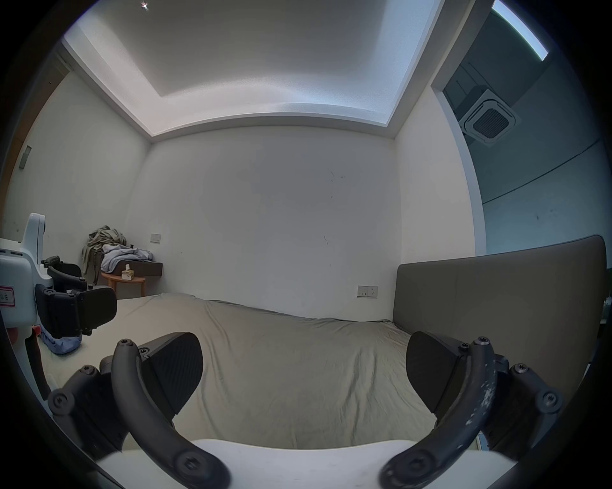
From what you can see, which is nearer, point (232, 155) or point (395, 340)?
point (395, 340)

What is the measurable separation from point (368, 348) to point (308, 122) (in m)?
2.030

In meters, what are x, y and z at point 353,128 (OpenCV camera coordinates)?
(0.503, -1.237, 1.611)

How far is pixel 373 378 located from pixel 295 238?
1.180 metres

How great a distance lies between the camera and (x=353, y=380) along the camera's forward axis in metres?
0.525

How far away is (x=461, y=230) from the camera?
0.744 m

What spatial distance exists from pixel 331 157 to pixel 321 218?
25.15 inches

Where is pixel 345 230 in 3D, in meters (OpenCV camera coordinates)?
(0.334, -0.130, 1.510)

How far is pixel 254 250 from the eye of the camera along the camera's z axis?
4.946ft

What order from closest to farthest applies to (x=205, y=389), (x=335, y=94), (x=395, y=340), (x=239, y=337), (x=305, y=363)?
(x=205, y=389) → (x=305, y=363) → (x=239, y=337) → (x=395, y=340) → (x=335, y=94)

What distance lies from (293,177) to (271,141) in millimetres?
511

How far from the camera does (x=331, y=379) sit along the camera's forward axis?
0.534 metres

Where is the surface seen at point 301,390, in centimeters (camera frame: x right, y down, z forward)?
(-1.7, 46.8, 46.2)

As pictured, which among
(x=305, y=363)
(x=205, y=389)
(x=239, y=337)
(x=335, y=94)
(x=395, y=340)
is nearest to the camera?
(x=205, y=389)

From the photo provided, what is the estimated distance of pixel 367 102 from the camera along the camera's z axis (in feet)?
4.828

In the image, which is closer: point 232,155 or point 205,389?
point 205,389

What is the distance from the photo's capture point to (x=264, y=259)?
4.906 ft

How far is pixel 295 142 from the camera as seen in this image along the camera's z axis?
5.396 ft

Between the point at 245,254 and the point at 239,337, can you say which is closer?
the point at 239,337

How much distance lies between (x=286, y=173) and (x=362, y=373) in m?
1.606

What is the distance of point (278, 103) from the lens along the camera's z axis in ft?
5.274

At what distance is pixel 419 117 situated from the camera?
3.501ft

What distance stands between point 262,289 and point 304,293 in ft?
1.157
